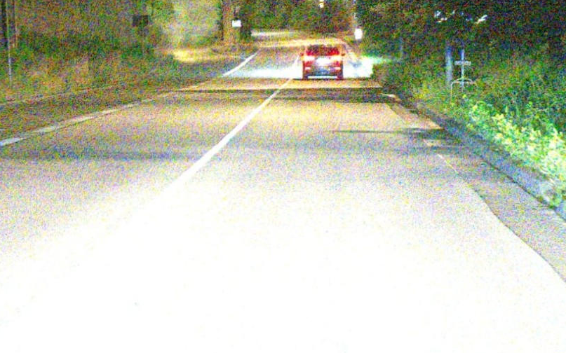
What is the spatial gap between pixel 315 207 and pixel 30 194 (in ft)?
11.0

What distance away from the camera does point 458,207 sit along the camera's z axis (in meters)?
22.9

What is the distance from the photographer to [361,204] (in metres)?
23.3

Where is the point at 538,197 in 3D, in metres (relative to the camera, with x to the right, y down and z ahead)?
(2.58, 0.22, 24.26)

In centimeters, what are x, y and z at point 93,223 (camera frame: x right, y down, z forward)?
(-161, 39, 2050)

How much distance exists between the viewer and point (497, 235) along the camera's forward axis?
64.0ft

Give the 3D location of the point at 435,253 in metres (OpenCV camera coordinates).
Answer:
(1.13, 0.56, 17.80)

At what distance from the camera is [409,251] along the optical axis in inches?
712

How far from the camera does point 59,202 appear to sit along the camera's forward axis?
2333 centimetres

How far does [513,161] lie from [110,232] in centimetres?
1169

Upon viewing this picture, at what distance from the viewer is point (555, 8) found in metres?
43.8

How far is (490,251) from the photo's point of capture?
1803 centimetres

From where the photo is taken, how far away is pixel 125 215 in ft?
70.3

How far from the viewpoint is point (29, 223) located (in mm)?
20341
